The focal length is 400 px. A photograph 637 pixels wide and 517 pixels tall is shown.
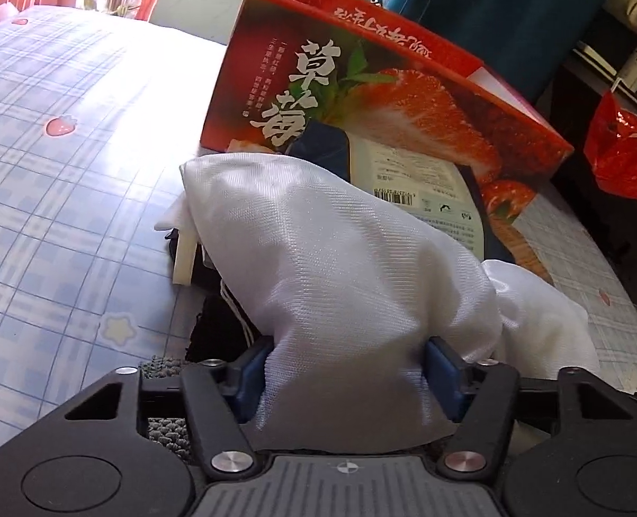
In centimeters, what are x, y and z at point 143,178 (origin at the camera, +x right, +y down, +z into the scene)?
(-11.8, -5.3, 24.4)

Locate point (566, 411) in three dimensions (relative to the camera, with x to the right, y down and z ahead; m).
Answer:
(0.052, 0.033, 0.067)

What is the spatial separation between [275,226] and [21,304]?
138mm

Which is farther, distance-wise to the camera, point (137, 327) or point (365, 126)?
point (365, 126)

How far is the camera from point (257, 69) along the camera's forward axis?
0.808 feet

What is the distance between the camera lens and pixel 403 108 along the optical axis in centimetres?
27.2

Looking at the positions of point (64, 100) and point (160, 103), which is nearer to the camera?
point (64, 100)

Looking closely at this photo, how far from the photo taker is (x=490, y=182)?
12.77 inches

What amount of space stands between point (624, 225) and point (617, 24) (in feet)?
1.722

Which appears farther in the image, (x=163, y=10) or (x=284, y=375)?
(x=163, y=10)

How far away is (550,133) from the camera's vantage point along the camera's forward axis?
0.936ft

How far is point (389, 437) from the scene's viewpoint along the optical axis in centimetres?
13.3

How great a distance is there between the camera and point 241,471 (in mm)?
59

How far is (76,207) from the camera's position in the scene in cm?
20.5

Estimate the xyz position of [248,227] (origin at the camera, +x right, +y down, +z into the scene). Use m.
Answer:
(-0.024, -0.010, 0.134)

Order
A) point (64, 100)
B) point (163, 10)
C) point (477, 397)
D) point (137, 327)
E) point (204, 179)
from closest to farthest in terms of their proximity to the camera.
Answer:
point (477, 397), point (204, 179), point (137, 327), point (64, 100), point (163, 10)

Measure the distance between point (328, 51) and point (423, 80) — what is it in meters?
0.072

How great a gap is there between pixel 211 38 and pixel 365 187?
2010 mm

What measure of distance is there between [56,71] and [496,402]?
41.1 centimetres

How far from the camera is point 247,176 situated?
0.146 m

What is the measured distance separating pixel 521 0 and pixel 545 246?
1.206 ft

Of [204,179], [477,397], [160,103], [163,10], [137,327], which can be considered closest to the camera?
[477,397]

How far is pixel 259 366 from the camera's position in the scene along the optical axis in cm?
11.3
